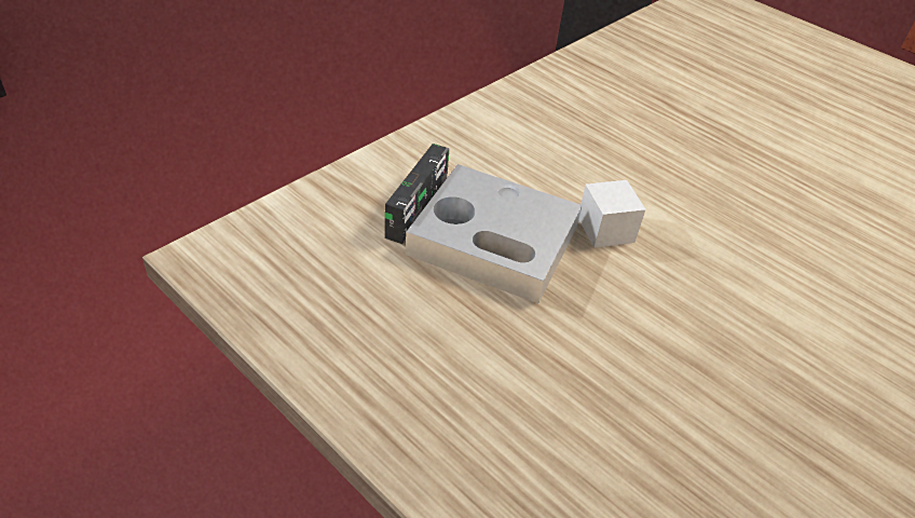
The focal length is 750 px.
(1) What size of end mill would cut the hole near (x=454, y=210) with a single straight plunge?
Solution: 41 millimeters
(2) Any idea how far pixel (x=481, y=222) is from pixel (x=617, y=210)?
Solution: 133 millimeters
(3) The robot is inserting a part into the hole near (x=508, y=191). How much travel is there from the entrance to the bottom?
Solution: 4 millimeters
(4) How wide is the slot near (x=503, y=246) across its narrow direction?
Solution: 27 millimeters
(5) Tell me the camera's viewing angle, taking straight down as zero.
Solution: 46 degrees
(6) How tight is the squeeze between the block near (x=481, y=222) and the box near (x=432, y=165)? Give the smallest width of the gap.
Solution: 9 millimeters
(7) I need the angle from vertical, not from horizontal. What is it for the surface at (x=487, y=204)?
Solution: 90 degrees
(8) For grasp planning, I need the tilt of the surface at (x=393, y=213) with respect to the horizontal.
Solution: 89 degrees
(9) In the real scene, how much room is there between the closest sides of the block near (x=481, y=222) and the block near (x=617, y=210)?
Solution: 6 millimeters
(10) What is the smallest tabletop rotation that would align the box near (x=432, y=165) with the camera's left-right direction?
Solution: 67 degrees
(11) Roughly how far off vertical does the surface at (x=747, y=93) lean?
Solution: 90 degrees
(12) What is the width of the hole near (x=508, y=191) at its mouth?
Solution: 23 millimeters
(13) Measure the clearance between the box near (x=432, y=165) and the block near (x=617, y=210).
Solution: 145 millimeters
